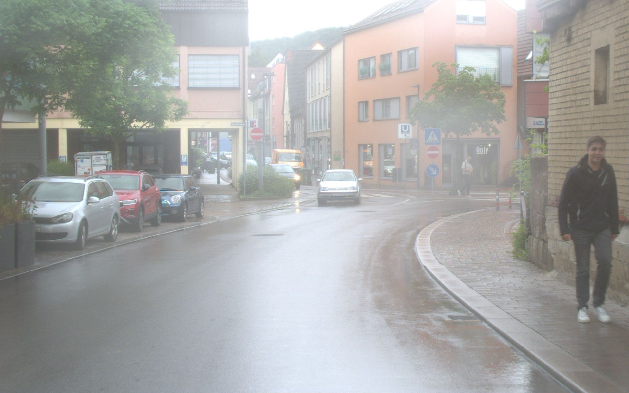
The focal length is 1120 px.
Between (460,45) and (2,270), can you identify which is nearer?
(2,270)

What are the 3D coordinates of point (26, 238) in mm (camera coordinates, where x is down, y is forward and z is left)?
(769, 18666, 4756)

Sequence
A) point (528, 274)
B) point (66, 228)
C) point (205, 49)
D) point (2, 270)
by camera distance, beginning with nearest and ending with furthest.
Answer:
point (528, 274), point (2, 270), point (66, 228), point (205, 49)

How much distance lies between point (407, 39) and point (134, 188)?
4287cm

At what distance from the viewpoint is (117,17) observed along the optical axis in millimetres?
17645

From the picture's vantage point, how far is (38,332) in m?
11.0

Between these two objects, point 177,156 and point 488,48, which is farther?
point 488,48

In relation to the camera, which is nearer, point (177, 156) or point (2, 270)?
point (2, 270)

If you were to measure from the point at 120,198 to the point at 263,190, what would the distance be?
25029mm

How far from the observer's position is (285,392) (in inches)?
311

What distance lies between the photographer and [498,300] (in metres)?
13.0

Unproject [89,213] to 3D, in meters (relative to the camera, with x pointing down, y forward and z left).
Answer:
(0.41, 22.64, 4.49)

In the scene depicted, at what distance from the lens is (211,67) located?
170 feet

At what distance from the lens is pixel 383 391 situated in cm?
798

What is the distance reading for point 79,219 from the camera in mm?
22484

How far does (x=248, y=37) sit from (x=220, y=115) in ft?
12.5

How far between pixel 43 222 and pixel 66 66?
420 centimetres

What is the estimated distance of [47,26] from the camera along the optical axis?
16.4 m

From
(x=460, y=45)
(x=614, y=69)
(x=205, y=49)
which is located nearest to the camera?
(x=614, y=69)

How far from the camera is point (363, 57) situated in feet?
253

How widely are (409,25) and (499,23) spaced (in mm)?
5716

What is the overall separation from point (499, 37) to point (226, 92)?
21.7m

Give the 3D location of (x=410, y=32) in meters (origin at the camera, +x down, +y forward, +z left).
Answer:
(-9.79, 69.02, -6.06)
